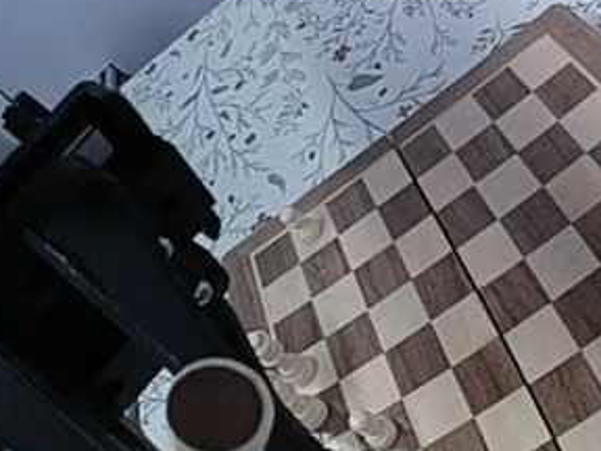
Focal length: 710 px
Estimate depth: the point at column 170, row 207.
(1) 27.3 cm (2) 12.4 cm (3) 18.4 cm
3
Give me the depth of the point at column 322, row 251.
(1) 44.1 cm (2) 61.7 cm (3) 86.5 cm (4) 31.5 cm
1
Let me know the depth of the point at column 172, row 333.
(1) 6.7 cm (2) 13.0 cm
2
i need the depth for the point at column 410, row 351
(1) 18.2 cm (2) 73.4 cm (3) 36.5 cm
3
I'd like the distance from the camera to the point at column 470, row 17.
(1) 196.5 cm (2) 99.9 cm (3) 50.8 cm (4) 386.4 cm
3
